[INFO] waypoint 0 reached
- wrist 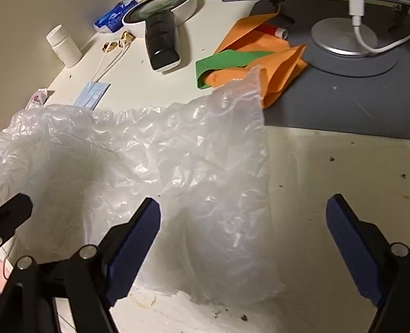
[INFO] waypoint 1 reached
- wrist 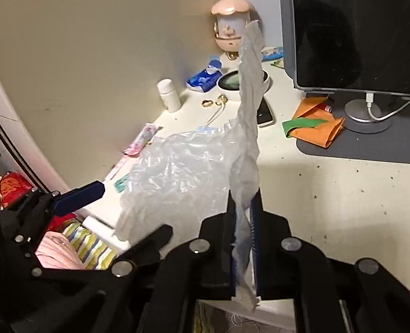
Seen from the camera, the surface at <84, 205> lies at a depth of 20.6 cm.
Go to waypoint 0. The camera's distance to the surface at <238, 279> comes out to 12.4 cm.
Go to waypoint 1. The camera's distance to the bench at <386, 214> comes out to 22.5 cm.
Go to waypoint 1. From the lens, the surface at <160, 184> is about 18.7 cm away.
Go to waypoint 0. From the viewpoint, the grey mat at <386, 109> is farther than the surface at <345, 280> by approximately 3.4 cm.
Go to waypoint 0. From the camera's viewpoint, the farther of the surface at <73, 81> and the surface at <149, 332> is the surface at <73, 81>.
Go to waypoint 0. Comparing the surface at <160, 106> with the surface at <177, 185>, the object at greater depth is the surface at <160, 106>.
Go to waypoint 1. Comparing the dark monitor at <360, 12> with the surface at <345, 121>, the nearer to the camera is the dark monitor at <360, 12>.
